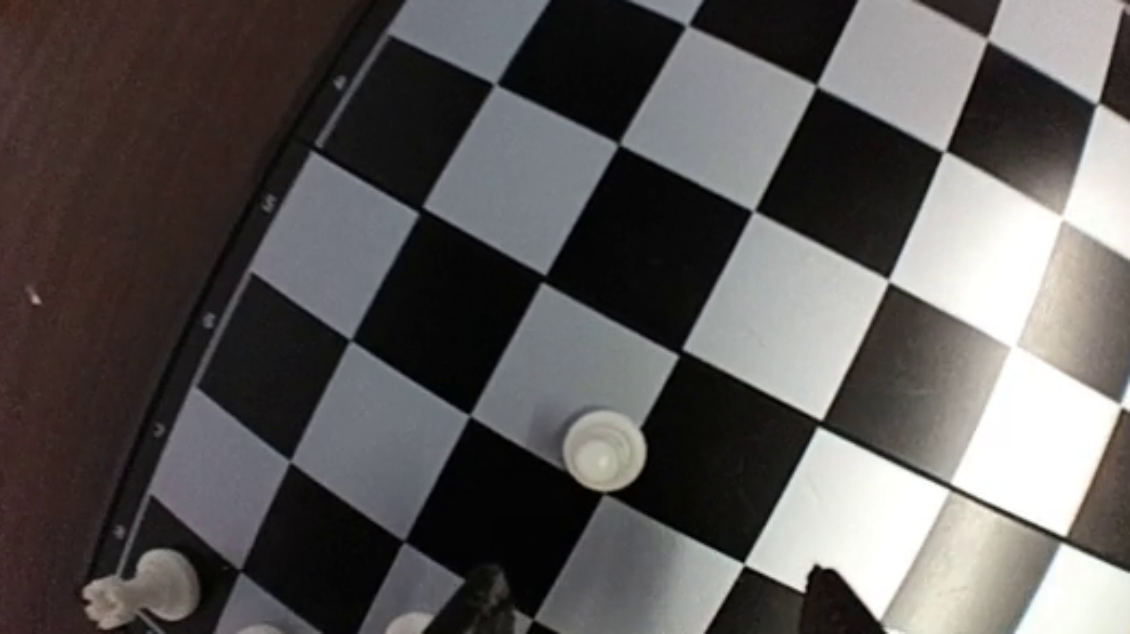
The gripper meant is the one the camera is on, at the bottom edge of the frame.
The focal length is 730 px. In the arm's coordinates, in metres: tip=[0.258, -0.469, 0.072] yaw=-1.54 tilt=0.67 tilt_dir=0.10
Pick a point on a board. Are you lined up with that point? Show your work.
Board: pixel (847, 139)
Spot straight below the gripper: (669, 546)
Offset right in the image ≈ 0.038 m
Offset up in the image ≈ 0.084 m
Image right, in the arm's axes = (cos(yaw), sin(yaw)) = (cos(-1.54), sin(-1.54)) = (0.031, -1.000)
Image up, in the arm's axes = (-sin(yaw), cos(yaw)) = (1.000, 0.031)
Move = offset right × image right + offset up × image up = 0.038 × (0.031, -1.000) + 0.084 × (1.000, 0.031) = (0.085, -0.035) m
Target = tip + move = (0.258, -0.469) + (0.085, -0.035) = (0.343, -0.504) m
Length of the move = √(0.085² + (-0.035)²) = 0.092 m
Lined up (within 0.02 m)? 0.092 ≥ 0.02, so no
